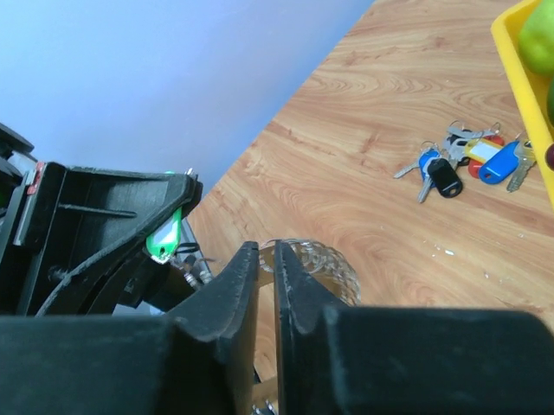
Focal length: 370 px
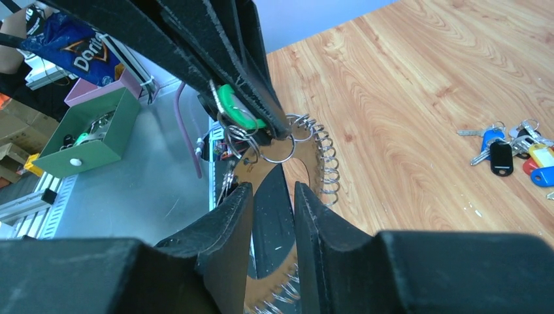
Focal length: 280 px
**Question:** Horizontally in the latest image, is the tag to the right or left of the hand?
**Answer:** Right

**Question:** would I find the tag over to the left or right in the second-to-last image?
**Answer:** Right

